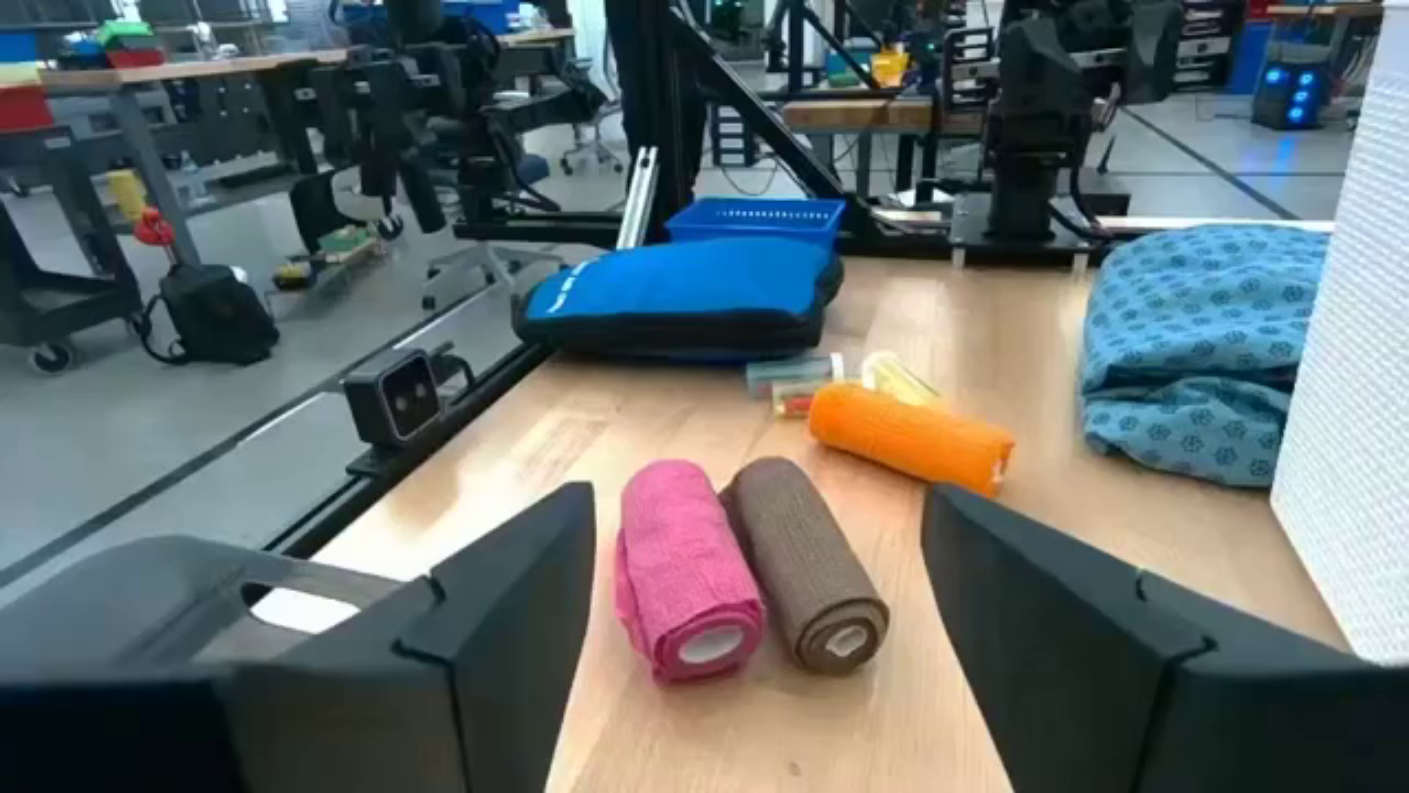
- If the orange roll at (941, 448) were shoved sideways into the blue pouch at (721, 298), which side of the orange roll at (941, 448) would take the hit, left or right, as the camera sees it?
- left
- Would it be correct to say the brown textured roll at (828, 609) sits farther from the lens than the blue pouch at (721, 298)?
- no
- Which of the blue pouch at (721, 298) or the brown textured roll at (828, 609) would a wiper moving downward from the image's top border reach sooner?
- the blue pouch
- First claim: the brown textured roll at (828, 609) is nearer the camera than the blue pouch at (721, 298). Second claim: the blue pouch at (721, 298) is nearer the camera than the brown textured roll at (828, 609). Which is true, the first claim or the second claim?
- the first claim
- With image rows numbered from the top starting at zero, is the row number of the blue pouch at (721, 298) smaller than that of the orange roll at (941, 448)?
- yes
